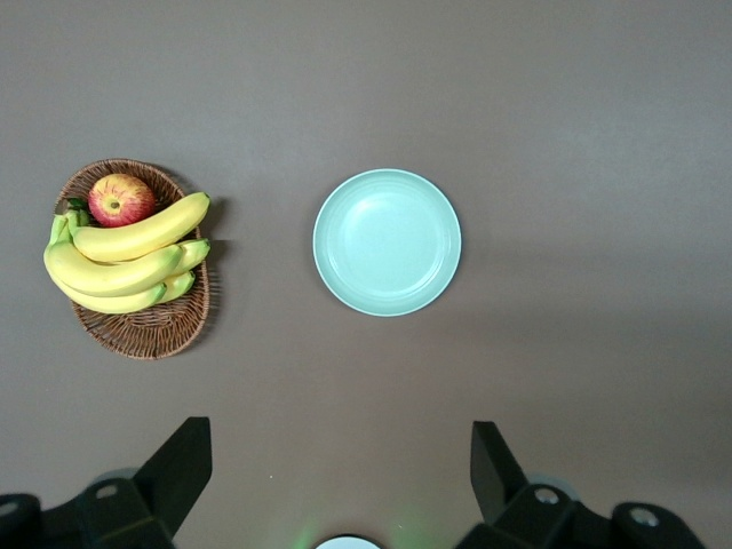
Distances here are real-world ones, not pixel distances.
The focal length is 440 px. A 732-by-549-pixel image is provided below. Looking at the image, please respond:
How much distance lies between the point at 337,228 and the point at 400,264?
0.100 metres

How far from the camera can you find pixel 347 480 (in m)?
0.692

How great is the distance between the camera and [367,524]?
70.6cm

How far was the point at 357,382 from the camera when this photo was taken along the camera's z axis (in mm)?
659

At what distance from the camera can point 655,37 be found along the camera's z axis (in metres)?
0.556

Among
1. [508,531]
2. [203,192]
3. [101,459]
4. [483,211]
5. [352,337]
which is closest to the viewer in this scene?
[508,531]

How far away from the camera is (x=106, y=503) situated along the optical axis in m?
0.100

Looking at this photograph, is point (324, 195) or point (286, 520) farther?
point (286, 520)

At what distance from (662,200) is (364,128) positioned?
414 mm

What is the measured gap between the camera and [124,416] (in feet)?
2.255

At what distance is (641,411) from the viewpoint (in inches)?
25.54

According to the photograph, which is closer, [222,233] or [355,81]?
[355,81]

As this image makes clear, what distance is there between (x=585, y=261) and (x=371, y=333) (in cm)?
31.5

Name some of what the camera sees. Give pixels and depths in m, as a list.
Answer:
- plate (388, 241): 0.609 m

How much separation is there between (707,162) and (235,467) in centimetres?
80.7

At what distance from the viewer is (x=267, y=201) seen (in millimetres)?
613

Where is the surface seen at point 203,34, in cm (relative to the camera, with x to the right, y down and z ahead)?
(-21.8, -32.0, 57.5)

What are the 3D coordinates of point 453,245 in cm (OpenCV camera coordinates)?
(11.3, -4.6, 59.6)
